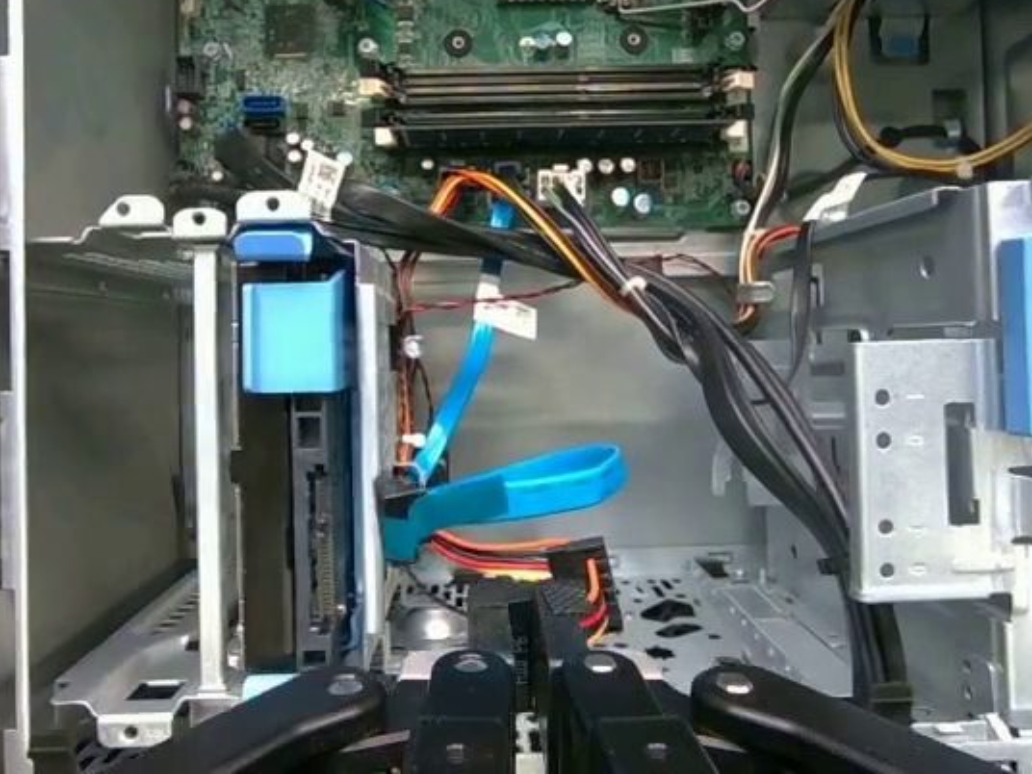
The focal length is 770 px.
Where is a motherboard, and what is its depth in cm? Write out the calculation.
Location: (453, 37)
Edges: (181, 40), (753, 40)
Size in the image = 753 - 181 = 572 px
True size ~ 24.3 cm
Distance = focal length * true size / size in the image = 770 * 24.3 / 572 = 32.7 cm
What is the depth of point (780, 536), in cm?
31.1
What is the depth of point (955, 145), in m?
0.330
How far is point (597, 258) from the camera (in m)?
0.267
